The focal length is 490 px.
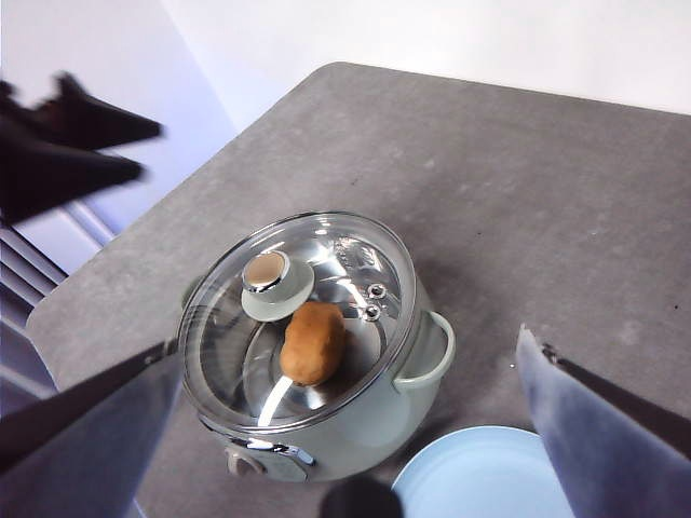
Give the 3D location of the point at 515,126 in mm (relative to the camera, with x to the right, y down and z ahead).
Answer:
(242, -196, 732)

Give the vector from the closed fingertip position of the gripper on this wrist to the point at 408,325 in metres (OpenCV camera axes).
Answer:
(0.045, 0.030, 0.269)

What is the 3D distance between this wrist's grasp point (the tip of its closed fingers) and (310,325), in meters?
0.349

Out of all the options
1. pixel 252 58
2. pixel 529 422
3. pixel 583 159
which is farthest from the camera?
pixel 252 58

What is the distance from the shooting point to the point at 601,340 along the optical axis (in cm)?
48.7

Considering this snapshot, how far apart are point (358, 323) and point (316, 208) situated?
25.7 cm

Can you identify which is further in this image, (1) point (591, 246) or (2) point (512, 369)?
(1) point (591, 246)

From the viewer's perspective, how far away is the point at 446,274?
59.9 cm

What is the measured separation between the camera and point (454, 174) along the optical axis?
2.329 ft

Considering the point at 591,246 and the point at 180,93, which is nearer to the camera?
the point at 591,246

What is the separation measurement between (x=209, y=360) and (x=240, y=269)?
98 mm

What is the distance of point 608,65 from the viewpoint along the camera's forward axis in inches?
26.19

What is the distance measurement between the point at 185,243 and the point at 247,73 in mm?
756

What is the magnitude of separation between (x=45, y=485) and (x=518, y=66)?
32.53 inches

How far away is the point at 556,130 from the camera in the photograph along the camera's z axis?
0.698 meters

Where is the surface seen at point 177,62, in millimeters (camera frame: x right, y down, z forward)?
(-515, -571, 1427)

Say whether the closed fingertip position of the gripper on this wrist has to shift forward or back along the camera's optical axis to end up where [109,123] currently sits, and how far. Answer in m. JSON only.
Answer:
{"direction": "forward", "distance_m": 0.201}

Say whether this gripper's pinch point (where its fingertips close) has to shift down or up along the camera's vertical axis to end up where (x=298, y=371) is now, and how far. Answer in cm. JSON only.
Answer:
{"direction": "down", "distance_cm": 8.2}

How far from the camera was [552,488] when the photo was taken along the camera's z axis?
0.412 meters

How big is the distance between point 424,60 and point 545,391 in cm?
87.9

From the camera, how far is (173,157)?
1528mm

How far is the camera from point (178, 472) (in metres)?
0.541

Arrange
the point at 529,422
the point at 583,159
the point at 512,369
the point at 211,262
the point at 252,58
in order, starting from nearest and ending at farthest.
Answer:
the point at 529,422 → the point at 512,369 → the point at 583,159 → the point at 211,262 → the point at 252,58

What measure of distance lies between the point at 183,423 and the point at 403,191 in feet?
1.406

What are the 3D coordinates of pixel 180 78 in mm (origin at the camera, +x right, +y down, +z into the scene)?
(-515, -534, 1454)

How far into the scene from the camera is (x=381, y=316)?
0.533 m

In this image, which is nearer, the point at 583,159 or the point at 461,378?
the point at 461,378
